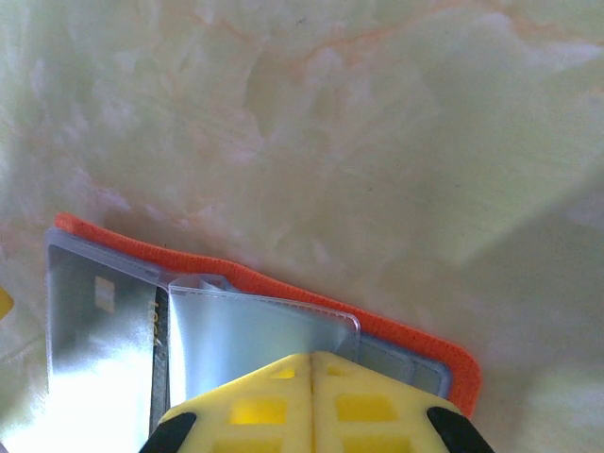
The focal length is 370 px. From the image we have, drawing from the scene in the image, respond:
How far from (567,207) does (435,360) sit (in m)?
0.04

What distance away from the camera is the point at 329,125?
3.51 inches

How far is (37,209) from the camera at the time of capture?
0.530 ft

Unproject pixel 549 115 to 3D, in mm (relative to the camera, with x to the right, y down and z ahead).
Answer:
(46, -21, 68)

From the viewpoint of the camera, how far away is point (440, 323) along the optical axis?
8.4cm

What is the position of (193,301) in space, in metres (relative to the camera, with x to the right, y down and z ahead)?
(-0.033, 0.022, 0.109)

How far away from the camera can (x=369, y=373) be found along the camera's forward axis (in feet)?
0.25

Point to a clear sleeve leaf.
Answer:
[256, 330]

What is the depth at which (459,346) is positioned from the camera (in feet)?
0.27

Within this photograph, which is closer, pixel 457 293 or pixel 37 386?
pixel 457 293

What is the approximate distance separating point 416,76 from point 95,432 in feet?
0.59

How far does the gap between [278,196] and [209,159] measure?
26mm

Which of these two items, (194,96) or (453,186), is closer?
(453,186)

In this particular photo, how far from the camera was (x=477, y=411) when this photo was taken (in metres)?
0.08

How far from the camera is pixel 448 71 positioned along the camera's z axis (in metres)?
0.07

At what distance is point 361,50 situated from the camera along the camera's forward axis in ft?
0.27

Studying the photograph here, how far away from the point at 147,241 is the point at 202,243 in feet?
0.09
